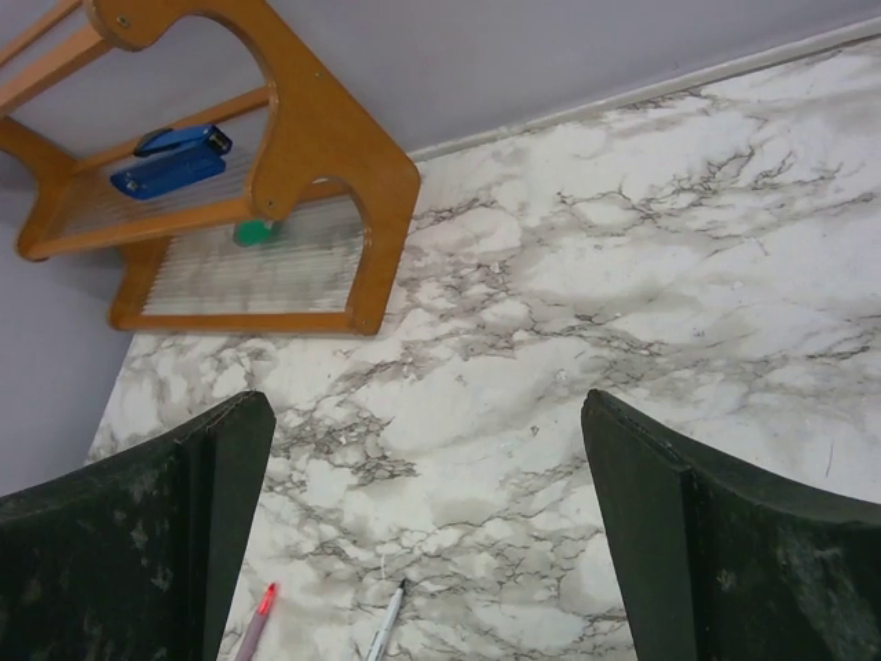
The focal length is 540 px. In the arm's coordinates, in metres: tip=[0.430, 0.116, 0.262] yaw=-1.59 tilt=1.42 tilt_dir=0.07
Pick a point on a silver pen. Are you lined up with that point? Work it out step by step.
Silver pen: pixel (399, 595)
Going straight down, the gripper lands at: (643, 535)
Error right in the picture ≈ -0.182 m
Error up in the picture ≈ -0.024 m
Picture right, in the arm's axes = (cos(yaw), sin(yaw)) = (cos(-1.59), sin(-1.59)) = (-0.019, -1.000)
Picture up, in the arm's axes = (-sin(yaw), cos(yaw)) = (1.000, -0.019)
Move = error right × picture right + error up × picture up = -0.182 × (-0.019, -1.000) + (-0.024) × (1.000, -0.019) = (-0.021, 0.182) m
New position = tip + move = (0.430, 0.116) + (-0.021, 0.182) = (0.409, 0.298) m
Length of the move = √((-0.021)² + 0.182²) = 0.183 m
Lined up (within 0.02 m)? 0.183 ≥ 0.02, so no
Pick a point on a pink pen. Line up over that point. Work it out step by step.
Pink pen: pixel (252, 636)
Going straight down, the gripper lands at: (643, 535)
Error right in the picture ≈ -0.336 m
Error up in the picture ≈ -0.049 m
Picture right, in the arm's axes = (cos(yaw), sin(yaw)) = (cos(-1.59), sin(-1.59)) = (-0.019, -1.000)
Picture up, in the arm's axes = (-sin(yaw), cos(yaw)) = (1.000, -0.019)
Move = error right × picture right + error up × picture up = -0.336 × (-0.019, -1.000) + (-0.049) × (1.000, -0.019) = (-0.043, 0.337) m
New position = tip + move = (0.430, 0.116) + (-0.043, 0.337) = (0.387, 0.453) m
Length of the move = √((-0.043)² + 0.337²) = 0.340 m
Lined up before moving (within 0.02 m)? 0.340 ≥ 0.02, so no
